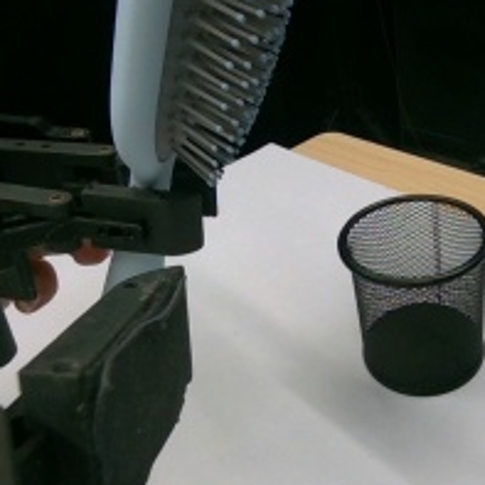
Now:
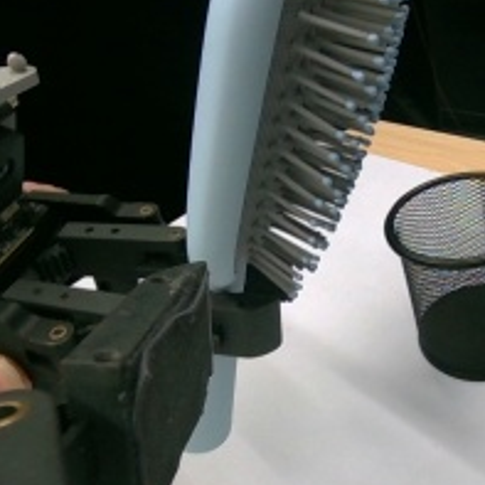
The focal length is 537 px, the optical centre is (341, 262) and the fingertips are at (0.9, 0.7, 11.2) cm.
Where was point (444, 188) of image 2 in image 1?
[398, 208]
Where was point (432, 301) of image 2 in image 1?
[378, 316]
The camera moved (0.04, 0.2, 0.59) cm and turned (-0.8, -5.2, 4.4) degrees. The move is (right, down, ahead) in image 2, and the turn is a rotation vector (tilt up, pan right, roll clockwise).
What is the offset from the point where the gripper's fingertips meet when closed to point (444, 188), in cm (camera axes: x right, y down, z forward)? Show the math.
In image 1: (398, 208)
Lens distortion: small
Corrected for the turn = (398, 208) rotated by (0.8, 5.2, -4.4) degrees = (443, 193)
Shift in y = 193 - 188 = 5 px, too small to triangulate
Depth ≈ 33.7 cm
Right of the camera = (x - centre x) × depth / focal length = (444 - 341) × 33.7 / 537 = 6.5 cm
Down from the camera = (y - centre y) × depth / focal length = (188 - 262) × 33.7 / 537 = -4.6 cm
Offset = (right, down, depth) - fingertips = (6.5, -4.6, 33.7) - (0.9, 0.7, 11.2) = (5.6, -5.3, 22.5) cm
Between the fingers? no
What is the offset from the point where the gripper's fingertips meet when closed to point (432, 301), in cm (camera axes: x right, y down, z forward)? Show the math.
In image 1: (378, 316)
Lens distortion: small
Corrected for the turn = (378, 316) rotated by (0.8, 5.2, -4.4) degrees = (431, 304)
Shift in y = 304 - 301 = 3 px, too small to triangulate
Depth ≈ 30.0 cm
Right of the camera = (x - centre x) × depth / focal length = (432 - 341) × 30.0 / 537 = 5.1 cm
Down from the camera = (y - centre y) × depth / focal length = (301 - 262) × 30.0 / 537 = 2.2 cm
Offset = (right, down, depth) - fingertips = (5.1, 2.2, 30.0) - (0.9, 0.7, 11.2) = (4.2, 1.5, 18.8) cm
Between the fingers? no
